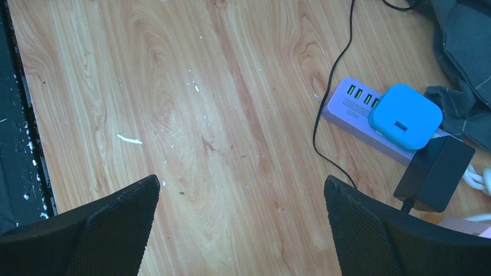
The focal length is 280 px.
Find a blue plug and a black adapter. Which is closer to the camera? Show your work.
Blue plug: pixel (405, 115), depth: about 29.3 cm
Black adapter: pixel (439, 163), depth: about 25.9 cm
Comparison: 25.9 < 29.3
Answer: black adapter
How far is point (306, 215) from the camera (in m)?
0.330
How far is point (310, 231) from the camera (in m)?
0.327
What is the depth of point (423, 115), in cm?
29.2
